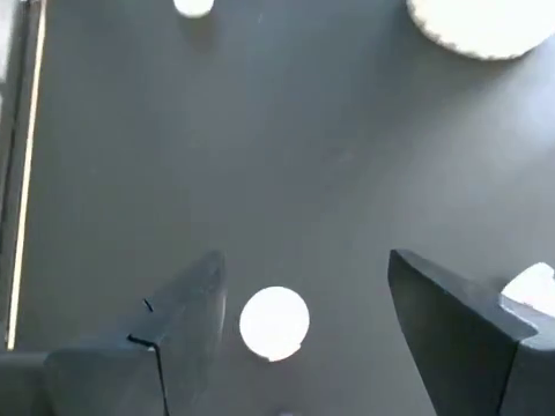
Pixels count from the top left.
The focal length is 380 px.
How far is pixel (423, 80) from me, looking through this camera in cm? Format: JSON
=> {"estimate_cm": 29.6}
depth from camera for pixel (460, 225)
Answer in cm. Format: JSON
=> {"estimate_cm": 24.4}
Give me the range from the camera to pixel (51, 93). Answer in cm. Format: JSON
=> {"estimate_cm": 27.4}
What's the range from the camera to pixel (424, 176) in cm? Format: JSON
=> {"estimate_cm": 25.9}
